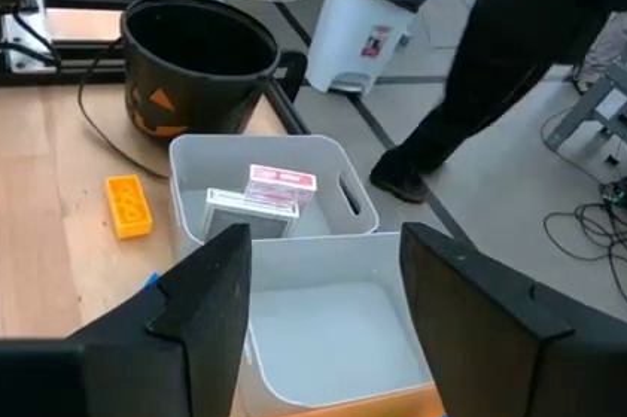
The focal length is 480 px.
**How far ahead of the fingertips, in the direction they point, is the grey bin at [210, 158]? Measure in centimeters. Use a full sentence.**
The forward offset of the grey bin at [210, 158] from the gripper's fingertips along the gripper's axis is 38.0 cm.

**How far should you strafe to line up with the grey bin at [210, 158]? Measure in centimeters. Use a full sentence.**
To line the gripper up with the grey bin at [210, 158], it needs to move 8.2 cm left.

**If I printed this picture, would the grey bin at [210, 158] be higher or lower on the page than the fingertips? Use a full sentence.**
In the picture, the grey bin at [210, 158] appears higher than the fingertips.

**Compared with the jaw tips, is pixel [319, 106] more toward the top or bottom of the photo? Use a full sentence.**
Pixel [319, 106] is nearer the top of the photo than the jaw tips.

